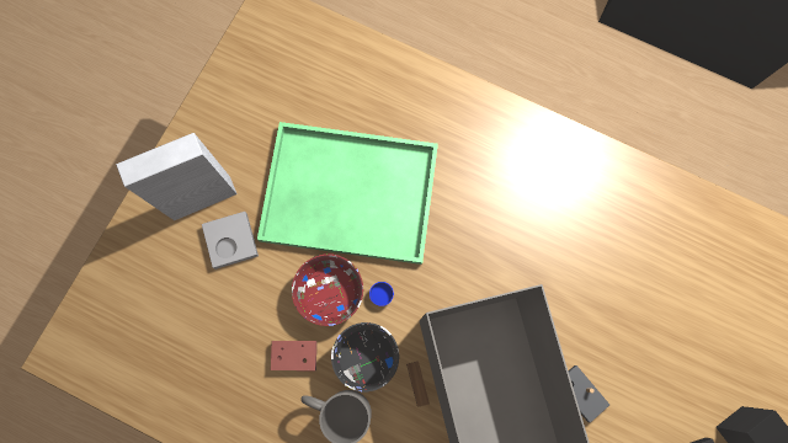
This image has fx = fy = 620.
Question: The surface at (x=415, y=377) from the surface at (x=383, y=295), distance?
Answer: 13.7 centimeters

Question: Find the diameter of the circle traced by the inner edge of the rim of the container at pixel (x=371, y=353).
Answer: 9.7 centimeters

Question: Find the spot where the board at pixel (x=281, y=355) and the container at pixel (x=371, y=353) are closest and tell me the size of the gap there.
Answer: 3.2 centimeters

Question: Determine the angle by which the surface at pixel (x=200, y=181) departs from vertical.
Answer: 0°

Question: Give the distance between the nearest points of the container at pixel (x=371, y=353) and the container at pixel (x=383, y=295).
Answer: 3.5 centimeters

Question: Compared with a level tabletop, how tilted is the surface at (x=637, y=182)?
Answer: 0°

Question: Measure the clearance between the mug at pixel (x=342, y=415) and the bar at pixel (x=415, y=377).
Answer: 7.1 centimeters

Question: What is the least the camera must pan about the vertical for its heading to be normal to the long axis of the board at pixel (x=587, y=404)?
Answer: 51°

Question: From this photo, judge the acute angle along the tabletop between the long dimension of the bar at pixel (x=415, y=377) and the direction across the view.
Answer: 75°

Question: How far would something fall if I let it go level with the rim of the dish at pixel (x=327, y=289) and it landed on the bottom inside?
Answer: 4.1 centimeters

